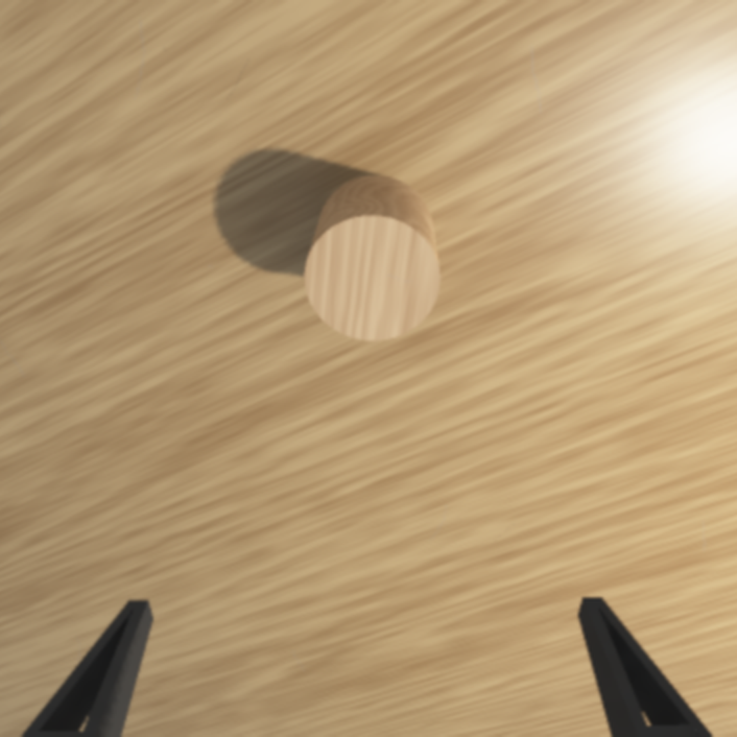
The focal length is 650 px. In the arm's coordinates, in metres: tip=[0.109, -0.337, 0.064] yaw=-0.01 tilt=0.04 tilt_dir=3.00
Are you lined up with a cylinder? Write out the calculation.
Cylinder: at (373, 260)
Where the gripper would land: (381, 271)
Offset right in the image ≈ -0.003 m
Offset up in the image ≈ 0.004 m
Image right, in the arm's axes = (cos(yaw), sin(yaw)) = (cos(-0.01), sin(-0.01)) = (1.000, -0.010)
Image up, in the arm's axes = (-sin(yaw), cos(yaw)) = (0.010, 1.000)
Move = offset right · image right + offset up · image up = -0.003 · (1.000, -0.010) + 0.004 · (0.010, 1.000) = (-0.003, 0.004) m
New position = tip + move = (0.109, -0.337) + (-0.003, 0.004) = (0.106, -0.333) m
Length of the move = √((-0.003)² + 0.004²) = 0.005 m
Lined up (within 0.02 m)? 0.005 < 0.02, so yes
